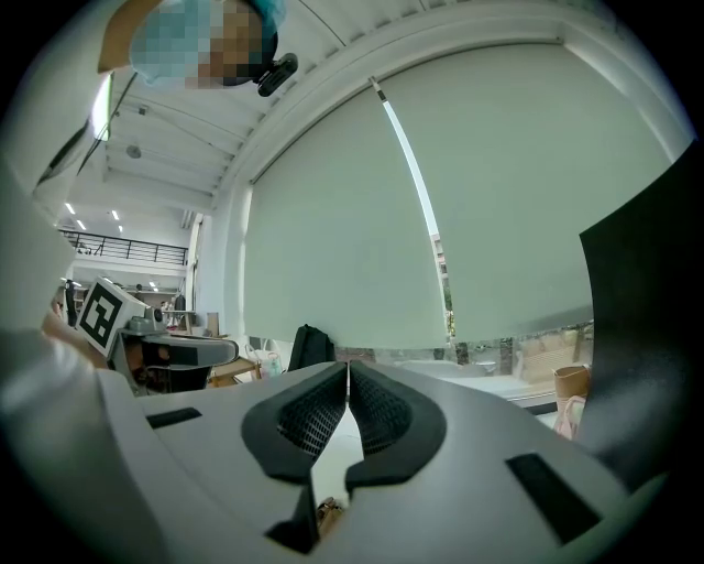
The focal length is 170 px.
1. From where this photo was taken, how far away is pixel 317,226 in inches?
I'd say 39.3 inches.
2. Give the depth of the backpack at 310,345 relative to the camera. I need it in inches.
32.9 inches from the camera.
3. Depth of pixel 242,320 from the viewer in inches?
Roughly 57.3 inches.
